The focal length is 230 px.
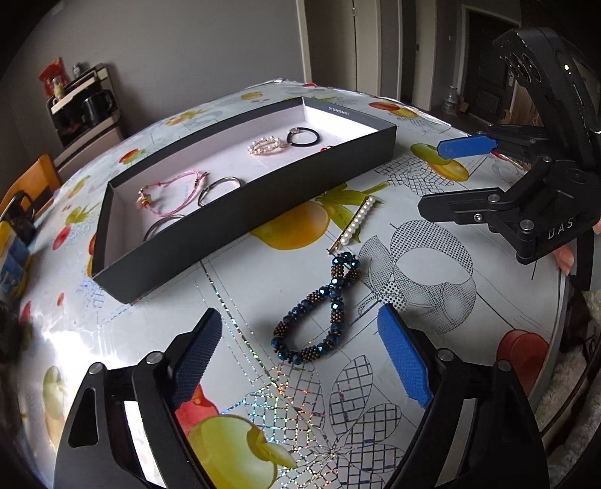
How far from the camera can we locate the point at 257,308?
0.136 meters

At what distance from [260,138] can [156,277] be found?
8.79 inches

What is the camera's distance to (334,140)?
26.2 cm

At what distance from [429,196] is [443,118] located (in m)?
3.277

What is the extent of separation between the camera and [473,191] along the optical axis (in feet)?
0.315

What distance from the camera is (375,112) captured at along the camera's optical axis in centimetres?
33.3

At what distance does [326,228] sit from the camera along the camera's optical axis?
0.172 m

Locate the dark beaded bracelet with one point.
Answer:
(319, 309)

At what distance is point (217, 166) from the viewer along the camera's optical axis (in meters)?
0.246

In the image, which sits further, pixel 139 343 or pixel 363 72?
pixel 363 72

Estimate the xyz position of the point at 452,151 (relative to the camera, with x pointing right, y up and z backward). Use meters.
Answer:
(0.140, 0.090, -0.168)

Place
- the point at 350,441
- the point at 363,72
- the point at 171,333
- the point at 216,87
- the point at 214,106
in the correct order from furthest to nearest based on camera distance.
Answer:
the point at 363,72, the point at 216,87, the point at 214,106, the point at 171,333, the point at 350,441

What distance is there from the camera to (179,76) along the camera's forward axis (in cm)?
93.0

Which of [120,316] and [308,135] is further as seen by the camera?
[308,135]

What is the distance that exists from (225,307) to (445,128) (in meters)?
0.412

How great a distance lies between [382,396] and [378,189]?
0.545 ft

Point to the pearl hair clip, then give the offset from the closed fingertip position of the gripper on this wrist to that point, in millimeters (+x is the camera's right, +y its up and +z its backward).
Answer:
[357, 222], offset (42, 54, -37)

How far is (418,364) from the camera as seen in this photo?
0.067 meters

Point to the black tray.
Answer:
(240, 218)

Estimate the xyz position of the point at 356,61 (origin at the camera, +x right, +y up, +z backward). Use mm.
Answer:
(567, 1928, -1753)
